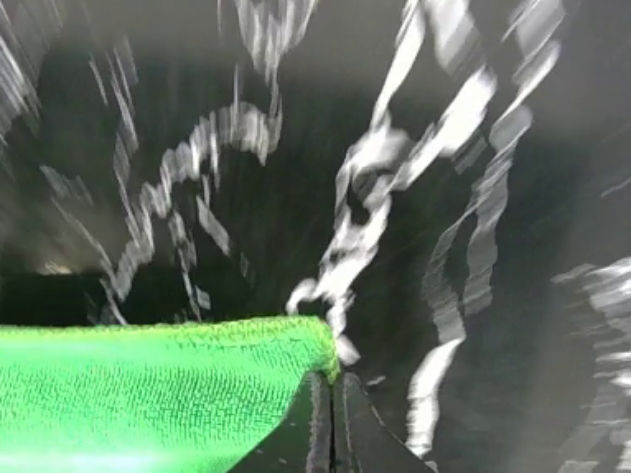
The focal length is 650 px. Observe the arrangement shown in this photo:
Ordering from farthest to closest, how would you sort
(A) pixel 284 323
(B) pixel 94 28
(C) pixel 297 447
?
(B) pixel 94 28, (A) pixel 284 323, (C) pixel 297 447

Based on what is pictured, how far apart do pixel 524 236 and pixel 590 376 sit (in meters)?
0.060

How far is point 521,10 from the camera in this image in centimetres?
23.3

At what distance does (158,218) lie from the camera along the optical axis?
0.764ft

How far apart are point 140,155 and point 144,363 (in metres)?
0.096

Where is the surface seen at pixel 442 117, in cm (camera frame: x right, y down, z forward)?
(4.5, -4.2, 23.4)

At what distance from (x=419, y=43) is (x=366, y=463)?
0.178m

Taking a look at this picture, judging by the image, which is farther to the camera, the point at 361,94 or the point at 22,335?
the point at 361,94

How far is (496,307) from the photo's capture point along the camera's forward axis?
23.5 centimetres

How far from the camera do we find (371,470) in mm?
87

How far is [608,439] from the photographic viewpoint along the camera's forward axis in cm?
23.7

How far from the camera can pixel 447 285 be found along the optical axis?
9.25 inches

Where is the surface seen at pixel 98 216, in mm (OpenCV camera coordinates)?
(-77, -7, 233)

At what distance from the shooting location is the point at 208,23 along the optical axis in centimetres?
23.2

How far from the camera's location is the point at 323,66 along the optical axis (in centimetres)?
23.3

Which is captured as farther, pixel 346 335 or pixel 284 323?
pixel 346 335

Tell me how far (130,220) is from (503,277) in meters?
0.136

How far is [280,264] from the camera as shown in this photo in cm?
23.4

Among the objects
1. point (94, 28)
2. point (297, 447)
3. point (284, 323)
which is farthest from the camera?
point (94, 28)

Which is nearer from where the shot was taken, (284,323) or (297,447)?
(297,447)

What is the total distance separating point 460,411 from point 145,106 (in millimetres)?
158

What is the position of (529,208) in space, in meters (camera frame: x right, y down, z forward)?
(0.078, -0.010, 0.235)

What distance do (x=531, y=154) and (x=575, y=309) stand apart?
0.196ft
